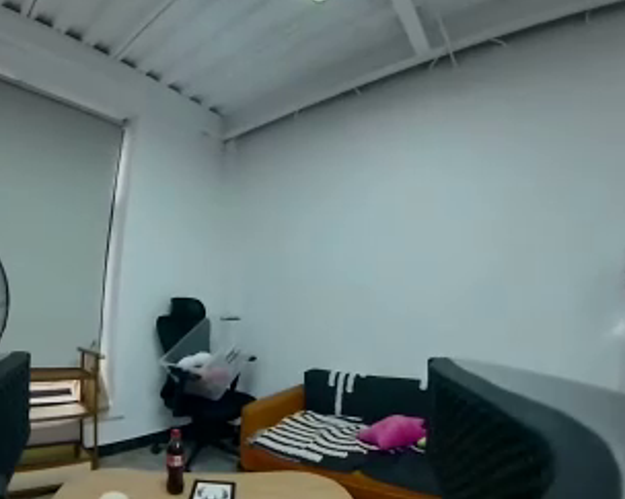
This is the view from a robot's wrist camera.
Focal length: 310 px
distance from camera to the spot at [210, 290]? -> 2.63 m, roughly.
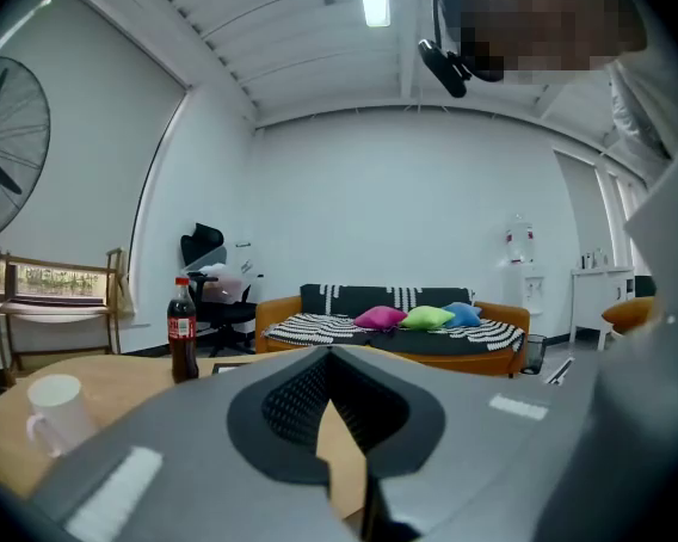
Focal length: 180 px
distance from camera to the spot at [328, 210]? -> 1.76 m, roughly.
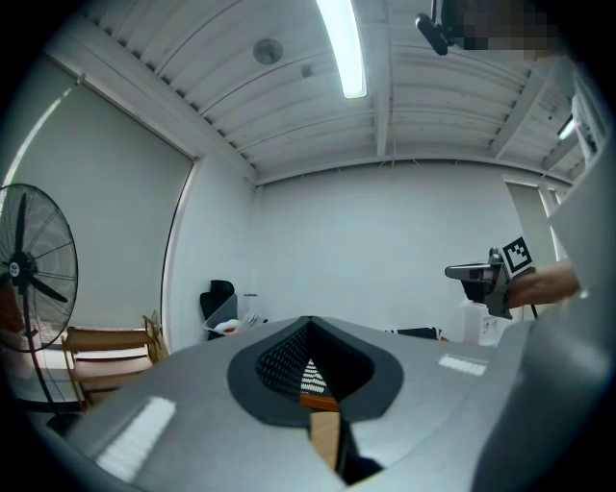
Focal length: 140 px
distance from camera to the spot at [209, 133]? -> 1.26 m, roughly.
